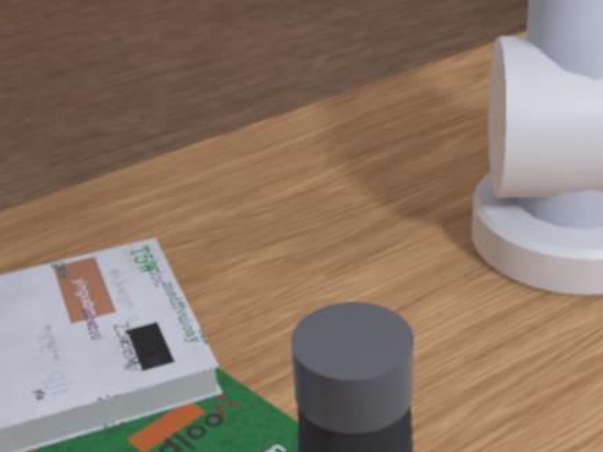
**Which is farther away in this picture, the spot at pixel (577, 279) or the spot at pixel (467, 441)?**
The spot at pixel (577, 279).

**Which is farther away in this picture, the spot at pixel (57, 149) or the book at (0, 370)?**
The spot at pixel (57, 149).

**Which is farther away in this picture, the spot at pixel (84, 186) or the spot at pixel (534, 383)?**
The spot at pixel (84, 186).

**If I'm looking through this camera, how far away is the spot at pixel (576, 109), in inches?**
23.0 inches.

**For this image, determine the depth of the spot at pixel (558, 157). Measure in inches.**
23.4 inches.

